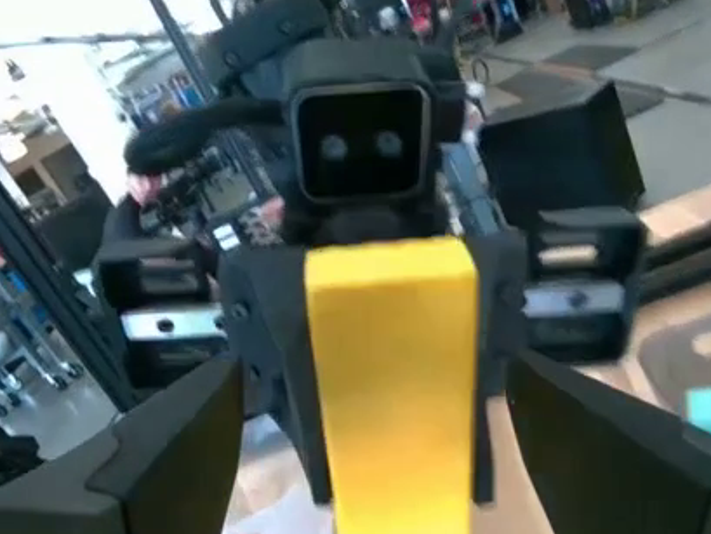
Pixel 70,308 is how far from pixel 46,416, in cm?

As the crow flies, pixel 46,416 to pixel 70,308 is 340.3 cm.

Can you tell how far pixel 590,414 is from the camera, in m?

Looking through the camera, pixel 590,414 is about 0.079 m away.

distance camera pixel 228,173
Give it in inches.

The z-distance from the camera to pixel 228,173 is 80.1 in.

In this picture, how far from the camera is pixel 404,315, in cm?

Pixel 404,315 lies at roughly 10.5 cm from the camera.

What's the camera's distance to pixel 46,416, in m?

Measured from the camera, pixel 46,416 is 3.418 m away.

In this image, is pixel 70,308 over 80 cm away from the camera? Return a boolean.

false

